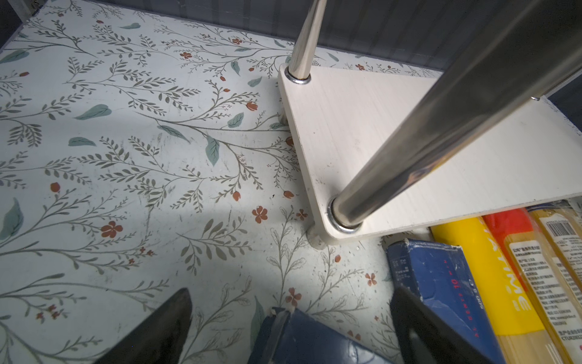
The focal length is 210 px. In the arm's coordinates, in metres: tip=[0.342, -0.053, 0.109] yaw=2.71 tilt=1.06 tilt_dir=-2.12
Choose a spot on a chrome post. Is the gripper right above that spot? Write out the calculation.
Chrome post: at (524, 53)
Where the gripper would land: (265, 311)
Gap right in the image ≈ 0.047 m
Gap up in the image ≈ 0.048 m
Image right, in the arm's axes = (cos(yaw), sin(yaw)) = (cos(2.71), sin(2.71)) = (-0.908, 0.418)
Image up, in the arm's axes = (-sin(yaw), cos(yaw)) = (-0.418, -0.908)
Move = gap right · image right + gap up · image up = 0.047 · (-0.908, 0.418) + 0.048 · (-0.418, -0.908) = (-0.063, -0.024) m
Target = tip + move = (0.342, -0.053) + (-0.063, -0.024) = (0.279, -0.077) m
Distance to move = √((-0.063)² + (-0.024)²) = 0.067 m
Lined up (within 0.02 m)? 0.067 ≥ 0.02, so no
